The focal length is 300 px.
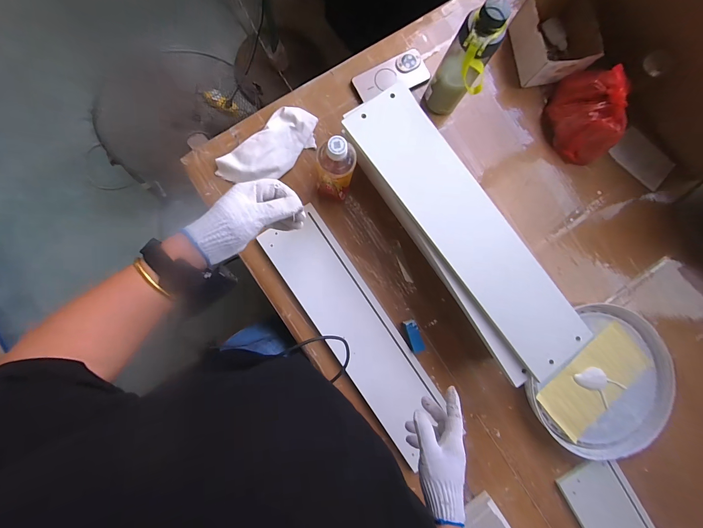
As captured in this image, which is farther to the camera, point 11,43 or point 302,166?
point 11,43

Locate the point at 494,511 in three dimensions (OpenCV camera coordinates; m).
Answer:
(0.280, 0.484, 0.582)

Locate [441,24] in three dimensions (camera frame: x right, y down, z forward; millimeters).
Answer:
(203, -539, 672)

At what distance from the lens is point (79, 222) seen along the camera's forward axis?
5.058ft

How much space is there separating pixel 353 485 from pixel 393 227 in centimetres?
46.6

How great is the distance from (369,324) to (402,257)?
0.157m

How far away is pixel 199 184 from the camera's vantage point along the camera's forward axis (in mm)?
613

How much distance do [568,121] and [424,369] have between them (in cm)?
62.0

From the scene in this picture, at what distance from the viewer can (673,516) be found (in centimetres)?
75.2

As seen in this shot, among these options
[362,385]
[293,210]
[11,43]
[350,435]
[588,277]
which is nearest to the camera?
[293,210]

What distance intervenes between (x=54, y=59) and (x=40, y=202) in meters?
0.848

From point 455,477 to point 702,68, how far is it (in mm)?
1082

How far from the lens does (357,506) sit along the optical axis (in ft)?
1.429

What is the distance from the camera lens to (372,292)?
62.1 cm

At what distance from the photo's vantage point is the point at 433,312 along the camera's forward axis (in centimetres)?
63.9

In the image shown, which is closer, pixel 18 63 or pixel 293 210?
pixel 293 210

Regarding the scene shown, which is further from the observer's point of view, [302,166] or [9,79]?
[9,79]

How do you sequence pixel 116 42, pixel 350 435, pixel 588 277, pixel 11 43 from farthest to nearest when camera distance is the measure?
pixel 116 42, pixel 11 43, pixel 588 277, pixel 350 435

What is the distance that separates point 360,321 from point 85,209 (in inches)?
67.75

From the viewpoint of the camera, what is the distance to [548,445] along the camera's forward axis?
0.629m

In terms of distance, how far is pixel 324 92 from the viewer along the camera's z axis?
0.648m

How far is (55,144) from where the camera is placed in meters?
1.752

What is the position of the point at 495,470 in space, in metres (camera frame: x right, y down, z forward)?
(0.303, 0.435, 0.629)
